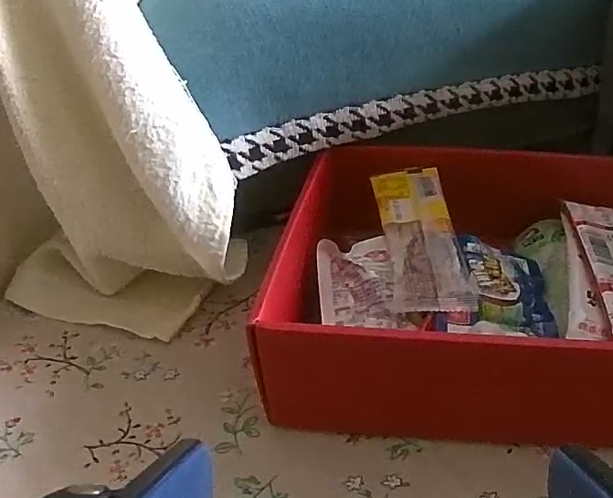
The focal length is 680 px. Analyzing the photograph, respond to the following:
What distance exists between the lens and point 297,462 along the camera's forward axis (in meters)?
0.316

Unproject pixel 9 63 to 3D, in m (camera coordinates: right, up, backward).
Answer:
(-0.153, 0.095, -0.315)

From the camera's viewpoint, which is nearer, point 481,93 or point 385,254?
point 385,254

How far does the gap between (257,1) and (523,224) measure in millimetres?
222

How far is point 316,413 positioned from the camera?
0.319 m

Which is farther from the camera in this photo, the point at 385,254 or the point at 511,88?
the point at 511,88

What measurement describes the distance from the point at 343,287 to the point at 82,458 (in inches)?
6.46

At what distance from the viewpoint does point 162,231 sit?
0.360 m

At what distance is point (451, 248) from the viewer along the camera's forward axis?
364mm

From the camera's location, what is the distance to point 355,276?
36.0 centimetres

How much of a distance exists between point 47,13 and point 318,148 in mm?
186

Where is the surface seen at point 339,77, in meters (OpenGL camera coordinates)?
(0.019, 0.105, -0.406)

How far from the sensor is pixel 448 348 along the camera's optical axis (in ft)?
0.916

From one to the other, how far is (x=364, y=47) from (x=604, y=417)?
256 mm

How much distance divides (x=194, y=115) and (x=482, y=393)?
20.1 centimetres

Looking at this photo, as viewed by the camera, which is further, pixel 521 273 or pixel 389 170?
pixel 389 170

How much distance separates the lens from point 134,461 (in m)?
0.323

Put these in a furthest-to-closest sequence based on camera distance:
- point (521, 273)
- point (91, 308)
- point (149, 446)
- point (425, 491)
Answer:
point (91, 308) > point (521, 273) > point (149, 446) > point (425, 491)

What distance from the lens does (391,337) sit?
0.282m

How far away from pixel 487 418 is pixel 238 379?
13.6 centimetres

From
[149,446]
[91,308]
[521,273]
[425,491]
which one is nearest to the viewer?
[425,491]

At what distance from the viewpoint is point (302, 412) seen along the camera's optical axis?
320 mm

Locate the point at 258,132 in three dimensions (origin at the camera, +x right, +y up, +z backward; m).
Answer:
(-0.029, 0.069, -0.398)
